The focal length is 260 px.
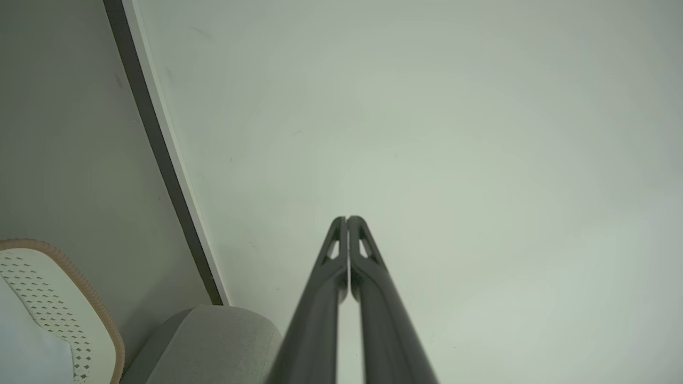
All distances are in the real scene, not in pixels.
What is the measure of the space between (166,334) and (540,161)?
1.007 metres

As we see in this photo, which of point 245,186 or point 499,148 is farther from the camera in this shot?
point 245,186

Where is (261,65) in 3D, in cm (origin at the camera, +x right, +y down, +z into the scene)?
(-17.6, -29.3, 55.5)

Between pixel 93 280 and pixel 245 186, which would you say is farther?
pixel 245 186

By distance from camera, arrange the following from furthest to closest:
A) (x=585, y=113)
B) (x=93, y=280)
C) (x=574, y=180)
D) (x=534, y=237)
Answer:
1. (x=534, y=237)
2. (x=574, y=180)
3. (x=585, y=113)
4. (x=93, y=280)

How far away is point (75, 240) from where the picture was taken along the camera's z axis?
46.6 cm

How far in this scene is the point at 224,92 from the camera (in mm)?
585

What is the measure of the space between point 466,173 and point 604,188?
0.372 m

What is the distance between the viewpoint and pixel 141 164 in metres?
0.623

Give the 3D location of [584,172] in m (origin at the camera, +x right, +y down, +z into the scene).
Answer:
(0.613, -0.076, 0.644)

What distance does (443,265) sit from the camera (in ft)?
2.721

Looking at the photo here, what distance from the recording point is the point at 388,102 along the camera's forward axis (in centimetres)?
58.6

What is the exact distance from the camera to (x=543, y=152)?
626mm

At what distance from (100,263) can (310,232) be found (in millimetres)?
487

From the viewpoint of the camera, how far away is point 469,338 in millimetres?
1021

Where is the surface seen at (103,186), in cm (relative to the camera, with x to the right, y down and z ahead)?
(-50.0, -3.2, 52.5)

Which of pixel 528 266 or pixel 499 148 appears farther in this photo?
pixel 528 266

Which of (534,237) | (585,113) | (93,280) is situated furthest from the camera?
(534,237)

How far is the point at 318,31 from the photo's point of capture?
1.709 ft

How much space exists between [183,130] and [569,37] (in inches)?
34.31

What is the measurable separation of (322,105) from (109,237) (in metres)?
0.545

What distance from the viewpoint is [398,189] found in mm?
697

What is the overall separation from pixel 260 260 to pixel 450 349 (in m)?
0.852
